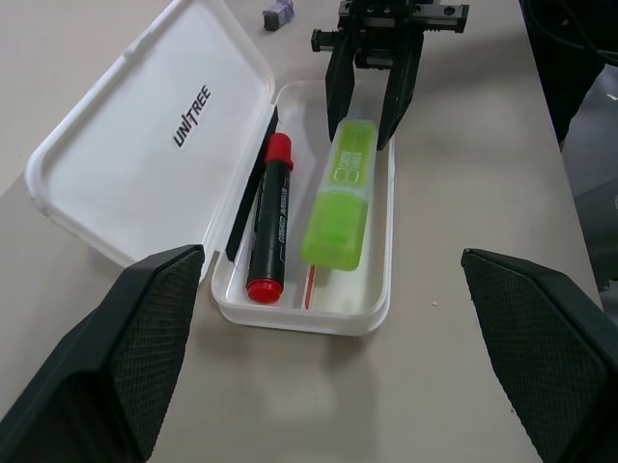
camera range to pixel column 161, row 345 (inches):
3
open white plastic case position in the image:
column 175, row 145
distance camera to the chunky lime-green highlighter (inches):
8
